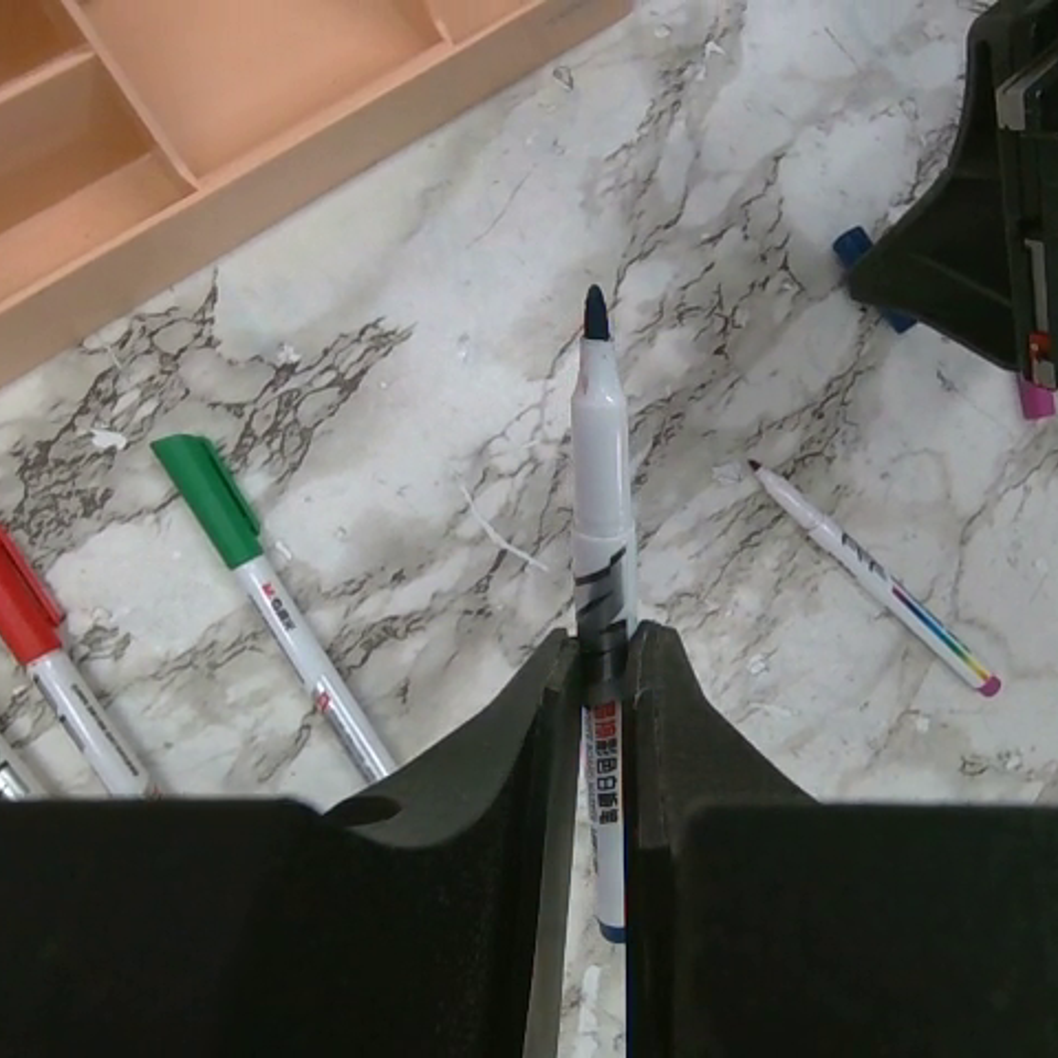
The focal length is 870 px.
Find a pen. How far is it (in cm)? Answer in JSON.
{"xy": [821, 527], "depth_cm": 30.6}
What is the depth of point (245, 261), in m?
0.258
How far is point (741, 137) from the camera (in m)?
0.309
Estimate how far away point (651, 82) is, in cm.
29.8
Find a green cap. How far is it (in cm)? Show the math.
Position in the image: (203, 479)
Opposite edges: (174, 434), (253, 557)
Size in pixels = √((253 - 174)² + (557 - 434)²) = 146 px
Actual size ≈ 4.0 cm
Depth = focal length · actual size / size in pixels = 870 · 4.0 / 146 = 23.8 cm
